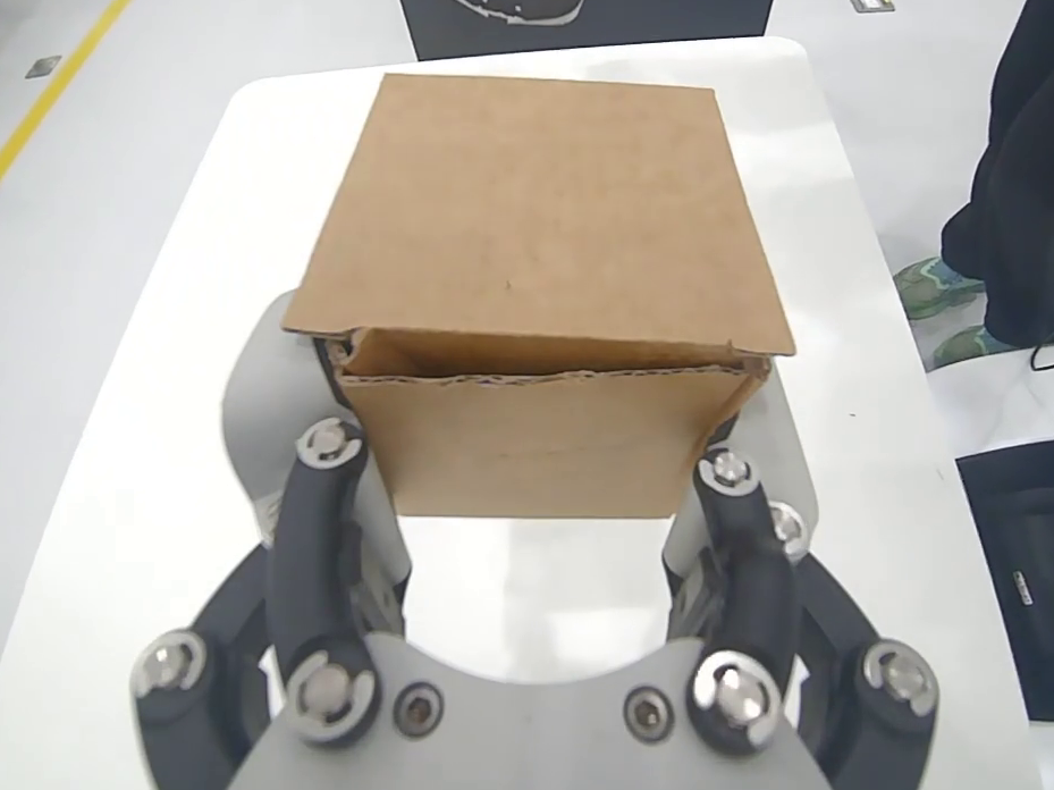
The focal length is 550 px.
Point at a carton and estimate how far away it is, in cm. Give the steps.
Location: (531, 237)
Opposite edges: (296, 291), (780, 306)
Size in the image = √((780 - 296)² + (306 - 291)²) = 484 px
Actual size ≈ 8.2 cm
Depth = focal length × actual size / size in the image = 550 × 8.2 / 484 = 9.3 cm
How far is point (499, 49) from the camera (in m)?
1.15
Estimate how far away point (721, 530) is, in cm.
8.1
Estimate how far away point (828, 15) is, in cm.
166.4
